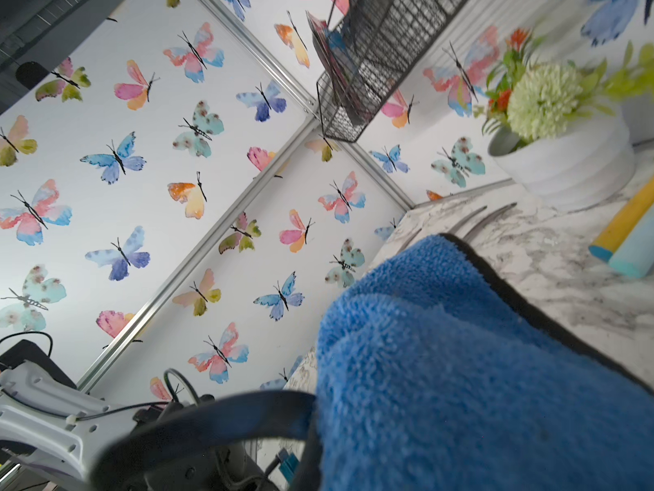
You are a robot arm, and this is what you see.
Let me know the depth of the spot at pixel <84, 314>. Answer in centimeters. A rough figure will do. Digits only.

71

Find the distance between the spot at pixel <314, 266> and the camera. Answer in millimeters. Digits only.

836

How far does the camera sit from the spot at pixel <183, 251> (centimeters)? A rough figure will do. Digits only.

76

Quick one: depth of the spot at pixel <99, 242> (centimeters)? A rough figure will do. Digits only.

72

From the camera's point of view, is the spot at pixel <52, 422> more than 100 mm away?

yes

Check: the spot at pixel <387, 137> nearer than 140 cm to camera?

yes

